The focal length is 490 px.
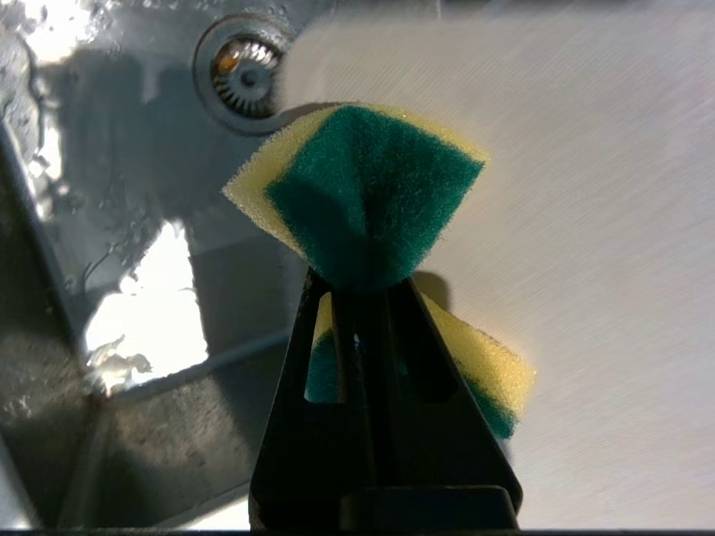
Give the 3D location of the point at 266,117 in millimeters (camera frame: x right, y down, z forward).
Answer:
(-95, -154, 496)

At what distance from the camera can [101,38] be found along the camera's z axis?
1.396ft

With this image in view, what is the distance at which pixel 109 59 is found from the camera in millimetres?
429

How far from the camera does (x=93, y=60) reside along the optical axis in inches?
16.64

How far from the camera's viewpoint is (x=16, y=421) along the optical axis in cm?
26.8

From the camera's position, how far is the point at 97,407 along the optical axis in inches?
17.00

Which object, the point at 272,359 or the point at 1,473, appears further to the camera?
the point at 272,359

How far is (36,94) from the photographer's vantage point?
1.321ft

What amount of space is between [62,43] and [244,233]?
23.5cm

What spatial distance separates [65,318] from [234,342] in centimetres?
16.1

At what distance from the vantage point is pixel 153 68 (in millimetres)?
446

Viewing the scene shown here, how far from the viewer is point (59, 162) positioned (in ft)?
1.35

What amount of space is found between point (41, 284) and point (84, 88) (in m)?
0.18

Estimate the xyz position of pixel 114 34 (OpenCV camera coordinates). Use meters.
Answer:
(-0.224, -0.215, 0.430)

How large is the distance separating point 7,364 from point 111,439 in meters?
0.15

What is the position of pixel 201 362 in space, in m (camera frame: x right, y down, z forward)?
(-0.159, 0.096, 0.480)

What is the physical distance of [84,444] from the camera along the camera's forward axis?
0.37 m

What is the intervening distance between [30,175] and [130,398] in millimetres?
225

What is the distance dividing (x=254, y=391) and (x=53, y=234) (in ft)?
0.76

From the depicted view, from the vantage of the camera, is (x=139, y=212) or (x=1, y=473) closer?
(x=1, y=473)
